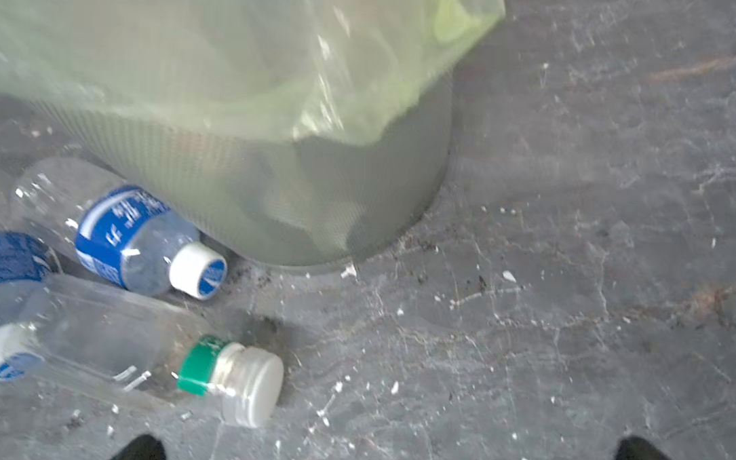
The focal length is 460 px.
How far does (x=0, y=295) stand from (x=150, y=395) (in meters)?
0.120

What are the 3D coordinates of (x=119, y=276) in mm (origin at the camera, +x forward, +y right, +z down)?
(306, -159, 27)

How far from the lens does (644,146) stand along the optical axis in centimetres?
32.5

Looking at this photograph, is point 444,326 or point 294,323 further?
point 294,323

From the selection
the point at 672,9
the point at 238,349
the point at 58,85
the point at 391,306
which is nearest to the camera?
the point at 58,85

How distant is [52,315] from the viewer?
303mm

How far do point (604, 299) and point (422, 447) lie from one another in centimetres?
14.4

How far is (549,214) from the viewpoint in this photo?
0.319 m

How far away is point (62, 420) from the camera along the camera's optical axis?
332 millimetres

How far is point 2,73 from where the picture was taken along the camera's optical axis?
128 mm

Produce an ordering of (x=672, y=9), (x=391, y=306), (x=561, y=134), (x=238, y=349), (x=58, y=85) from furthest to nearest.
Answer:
(x=672, y=9), (x=561, y=134), (x=391, y=306), (x=238, y=349), (x=58, y=85)

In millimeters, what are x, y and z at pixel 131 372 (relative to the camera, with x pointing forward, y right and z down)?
(276, -135, 75)

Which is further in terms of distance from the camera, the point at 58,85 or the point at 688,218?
the point at 688,218

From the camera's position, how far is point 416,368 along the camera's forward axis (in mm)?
298

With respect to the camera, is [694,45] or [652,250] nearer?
[652,250]

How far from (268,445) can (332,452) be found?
42 millimetres

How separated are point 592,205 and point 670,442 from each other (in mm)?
141

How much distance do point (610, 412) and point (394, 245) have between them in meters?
0.166

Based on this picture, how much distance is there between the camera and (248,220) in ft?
0.828

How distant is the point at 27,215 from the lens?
1.101ft

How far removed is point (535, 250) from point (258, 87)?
228 millimetres

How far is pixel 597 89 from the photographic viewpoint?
0.350m

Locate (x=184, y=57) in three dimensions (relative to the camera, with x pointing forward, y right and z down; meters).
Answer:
(0.131, -0.053, -0.047)
